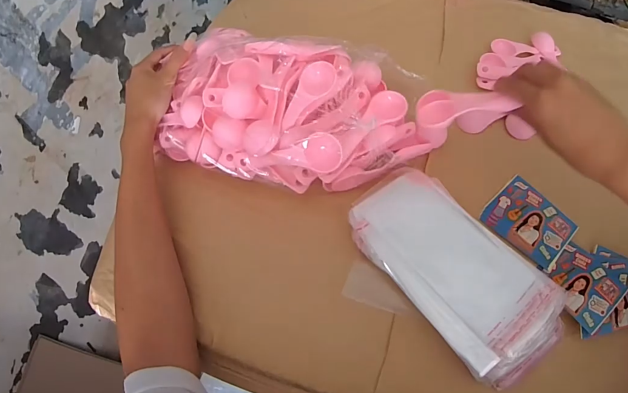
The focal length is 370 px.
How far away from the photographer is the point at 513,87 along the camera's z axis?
0.282 metres

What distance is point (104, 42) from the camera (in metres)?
0.783

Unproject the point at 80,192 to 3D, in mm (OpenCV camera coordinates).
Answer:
(-617, 14, 850)

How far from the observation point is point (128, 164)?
1.173 feet

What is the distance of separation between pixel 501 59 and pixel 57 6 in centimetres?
88.1

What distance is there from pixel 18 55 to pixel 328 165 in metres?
0.733

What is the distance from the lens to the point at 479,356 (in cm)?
25.9

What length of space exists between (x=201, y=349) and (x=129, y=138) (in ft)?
0.763

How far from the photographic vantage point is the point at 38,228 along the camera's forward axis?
736 millimetres

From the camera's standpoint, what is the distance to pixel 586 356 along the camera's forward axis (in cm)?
24.8

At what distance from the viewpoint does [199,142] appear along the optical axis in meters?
0.382

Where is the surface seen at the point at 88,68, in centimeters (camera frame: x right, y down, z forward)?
(-56.9, -29.0, 76.4)

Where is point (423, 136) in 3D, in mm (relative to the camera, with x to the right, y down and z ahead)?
(116, -62, 382)

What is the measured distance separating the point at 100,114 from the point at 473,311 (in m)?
0.942

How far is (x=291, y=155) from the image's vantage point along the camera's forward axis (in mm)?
338

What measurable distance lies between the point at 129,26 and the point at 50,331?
0.869 metres

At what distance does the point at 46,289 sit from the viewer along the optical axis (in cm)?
78.3
